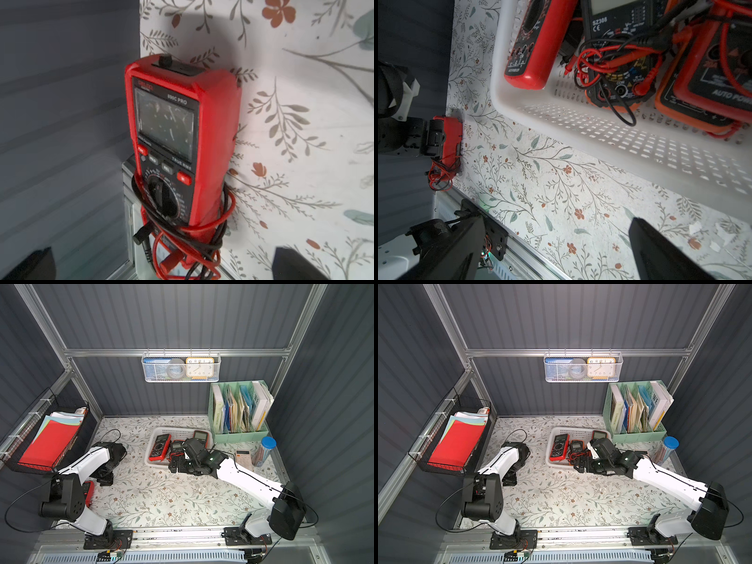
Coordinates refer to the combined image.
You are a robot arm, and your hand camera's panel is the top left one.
- Does reaching the red multimeter located at x=173, y=152 mean moving the hand left or right?
- Easy: right.
